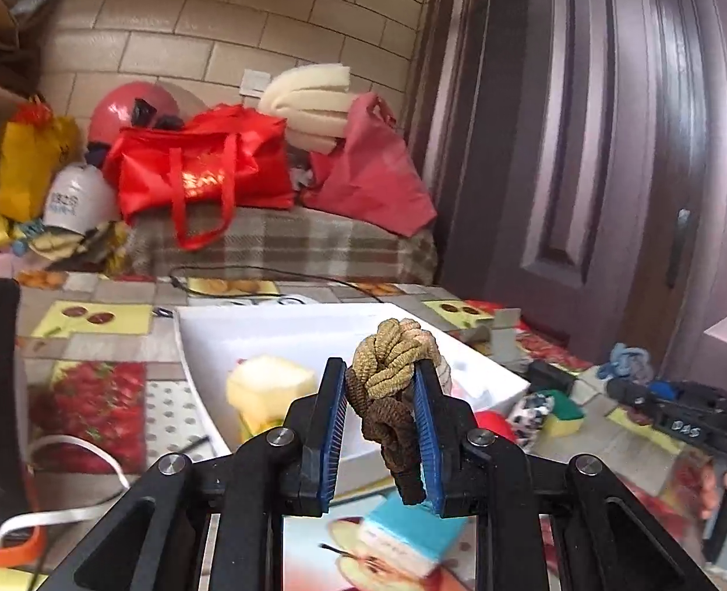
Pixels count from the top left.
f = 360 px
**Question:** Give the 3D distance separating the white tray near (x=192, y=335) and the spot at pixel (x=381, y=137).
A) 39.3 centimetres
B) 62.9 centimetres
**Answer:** B

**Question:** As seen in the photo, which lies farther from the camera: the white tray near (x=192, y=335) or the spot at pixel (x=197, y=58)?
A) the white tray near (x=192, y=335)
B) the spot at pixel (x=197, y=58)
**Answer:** B

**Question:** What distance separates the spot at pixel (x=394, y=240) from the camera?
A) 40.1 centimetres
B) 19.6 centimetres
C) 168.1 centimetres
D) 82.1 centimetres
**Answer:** D

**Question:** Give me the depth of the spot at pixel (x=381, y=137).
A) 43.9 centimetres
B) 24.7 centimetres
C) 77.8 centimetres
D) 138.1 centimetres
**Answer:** C

